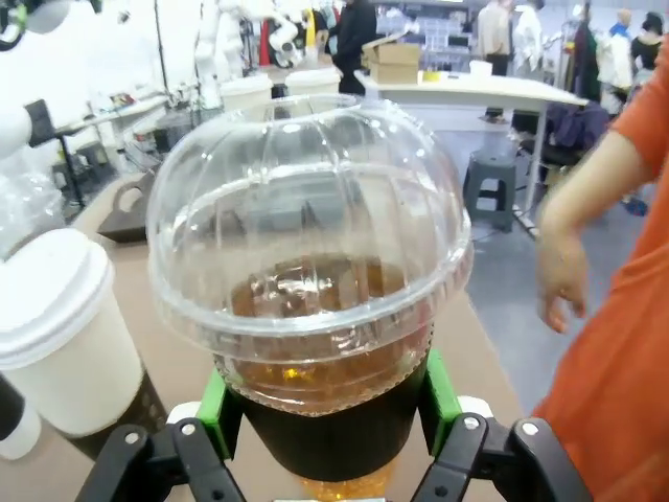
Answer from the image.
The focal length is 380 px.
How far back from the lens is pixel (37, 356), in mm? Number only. 115
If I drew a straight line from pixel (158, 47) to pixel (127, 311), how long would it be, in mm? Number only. 2402
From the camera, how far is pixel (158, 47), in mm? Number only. 2028
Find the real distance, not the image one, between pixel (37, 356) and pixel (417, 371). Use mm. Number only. 144
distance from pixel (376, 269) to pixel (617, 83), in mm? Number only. 3978
